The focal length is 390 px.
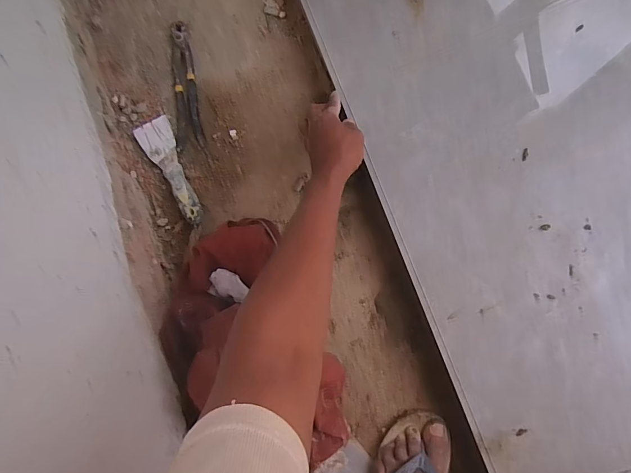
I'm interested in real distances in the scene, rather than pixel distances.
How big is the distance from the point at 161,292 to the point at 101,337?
16.6 centimetres

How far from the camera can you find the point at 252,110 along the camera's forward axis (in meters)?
0.63

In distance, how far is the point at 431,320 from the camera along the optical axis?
531mm

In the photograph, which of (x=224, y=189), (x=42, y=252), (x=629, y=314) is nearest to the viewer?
(x=42, y=252)

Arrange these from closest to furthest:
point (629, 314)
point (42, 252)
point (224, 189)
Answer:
point (42, 252), point (629, 314), point (224, 189)

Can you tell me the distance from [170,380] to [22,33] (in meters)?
0.48

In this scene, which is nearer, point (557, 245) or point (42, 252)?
point (42, 252)

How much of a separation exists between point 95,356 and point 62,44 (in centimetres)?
45.9

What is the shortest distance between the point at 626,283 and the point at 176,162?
2.185 ft

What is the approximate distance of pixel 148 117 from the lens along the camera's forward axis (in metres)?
0.66

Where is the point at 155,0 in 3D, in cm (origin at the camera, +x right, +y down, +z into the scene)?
(-27.7, -40.8, 67.3)

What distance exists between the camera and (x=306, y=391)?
286 mm

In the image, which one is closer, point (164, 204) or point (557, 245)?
point (557, 245)

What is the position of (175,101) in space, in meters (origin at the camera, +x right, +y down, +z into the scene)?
(-0.236, -0.226, 0.653)

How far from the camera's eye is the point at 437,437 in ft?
1.78

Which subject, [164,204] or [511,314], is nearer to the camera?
[511,314]

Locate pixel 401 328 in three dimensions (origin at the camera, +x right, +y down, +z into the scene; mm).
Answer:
(128, 138, 581)

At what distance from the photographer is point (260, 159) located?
629 millimetres

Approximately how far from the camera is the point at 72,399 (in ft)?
1.23

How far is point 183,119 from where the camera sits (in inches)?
25.31

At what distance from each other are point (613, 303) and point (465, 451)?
0.914 ft

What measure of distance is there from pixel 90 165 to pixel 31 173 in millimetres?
100

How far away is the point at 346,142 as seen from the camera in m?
0.49
